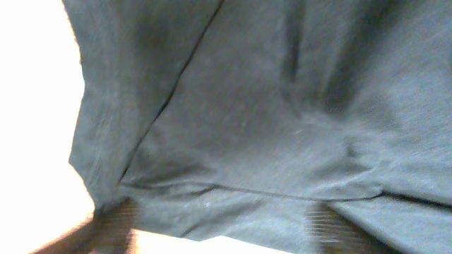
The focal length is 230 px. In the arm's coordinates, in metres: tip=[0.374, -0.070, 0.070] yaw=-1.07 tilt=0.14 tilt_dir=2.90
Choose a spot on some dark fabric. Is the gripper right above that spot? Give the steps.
Dark fabric: pixel (265, 109)
Going straight down, the gripper lands at: (236, 117)
Gap right in the image ≈ 0.019 m
Gap up in the image ≈ 0.008 m
Image right, in the arm's axes = (cos(yaw), sin(yaw)) = (cos(-1.07), sin(-1.07)) = (0.480, -0.877)
Image up, in the arm's axes = (-sin(yaw), cos(yaw)) = (0.877, 0.480)
Move = gap right × image right + gap up × image up = 0.019 × (0.480, -0.877) + 0.008 × (0.877, 0.480) = (0.016, -0.013) m
New position = tip + move = (0.374, -0.070) + (0.016, -0.013) = (0.390, -0.083) m
Distance to move = √(0.016² + (-0.013)²) = 0.021 m
Lined up (within 0.02 m)? 0.021 ≥ 0.02, so no
